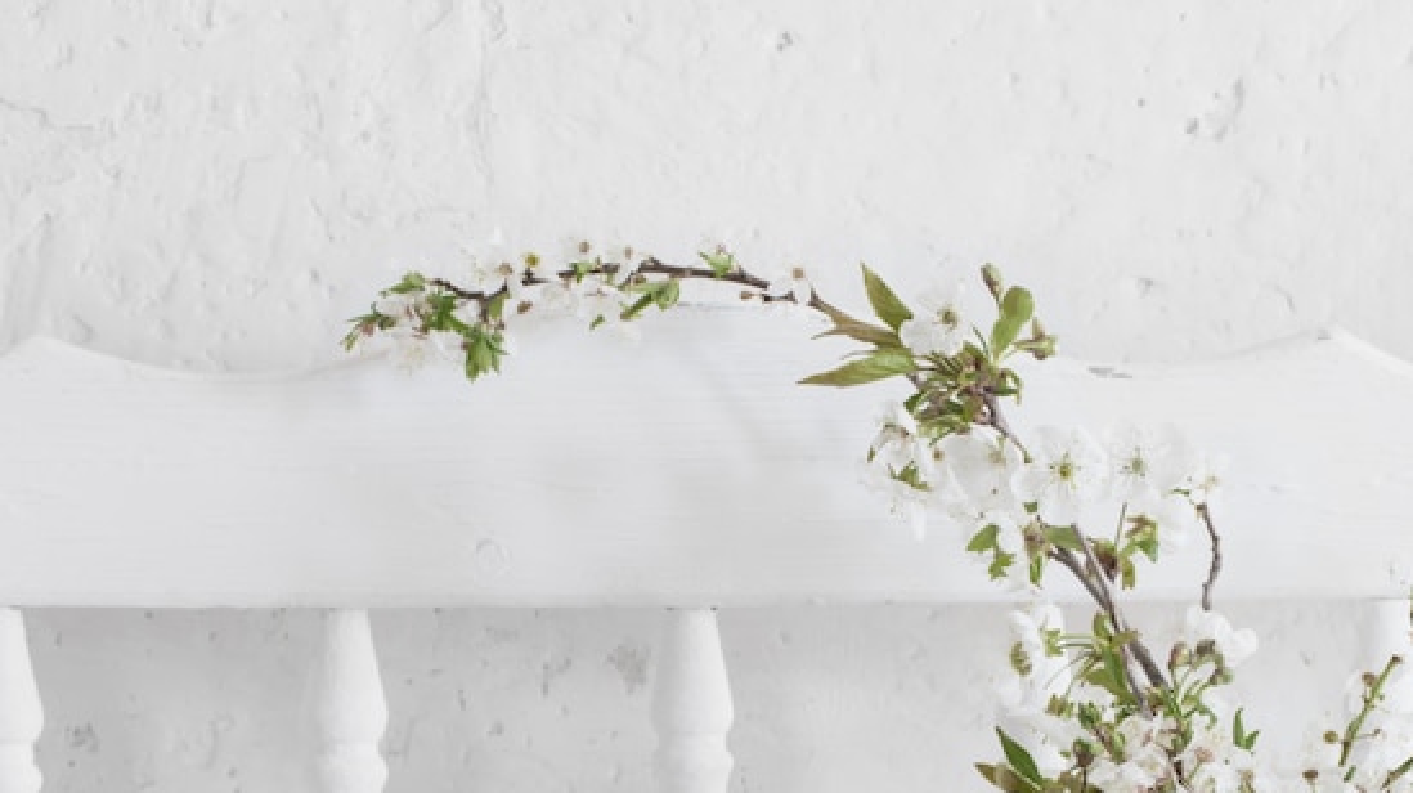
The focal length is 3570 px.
<question>How far off is the green leaf located at (x=866, y=369) from whoever took this picture? Reply in plain English.</question>
<answer>That's 1.23 m.</answer>
<question>Please compute the straight-line distance between the spot at (x=39, y=518) and the green leaf located at (x=866, y=369). Reply in plain English.</question>
<answer>The distance is about 0.32 m.</answer>
<question>From the camera, how far is the spot at (x=1355, y=78)? Reply in plain English.</question>
<answer>That's 1.40 m.</answer>
